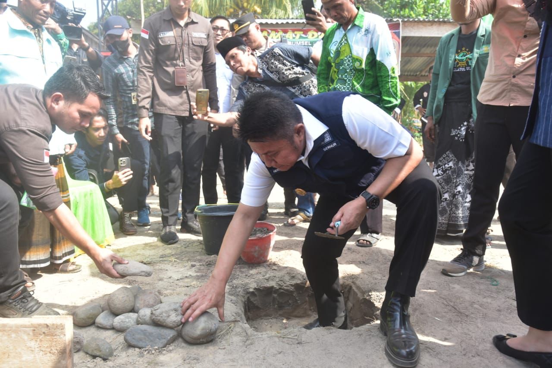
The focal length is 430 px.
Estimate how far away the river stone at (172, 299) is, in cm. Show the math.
Endpoints: (161, 299), (184, 299)
True size ≈ 13.8 cm
Size in the image = 184 − 161 = 23 px
Depth = focal length × true size / size in the image = 430 × 13.8 / 23 = 258.0 cm
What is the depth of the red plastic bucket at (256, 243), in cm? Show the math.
Endpoints: (266, 222), (251, 264)
True size ≈ 35.0 cm
Size in the image = √((266 − 251)² + (264 − 222)²) = 45 px
Depth = focal length × true size / size in the image = 430 × 35.0 / 45 = 334.4 cm
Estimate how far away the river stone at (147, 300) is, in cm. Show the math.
Endpoints: (133, 308), (161, 298)
True size ≈ 17.2 cm
Size in the image = √((161 − 133)² + (308 − 298)²) = 30 px
Depth = focal length × true size / size in the image = 430 × 17.2 / 30 = 246.5 cm
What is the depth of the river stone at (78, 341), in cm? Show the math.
Endpoints: (77, 331), (75, 352)
True size ≈ 10.8 cm
Size in the image = √((77 − 75)² + (352 − 331)²) = 21 px
Depth = focal length × true size / size in the image = 430 × 10.8 / 21 = 221.1 cm
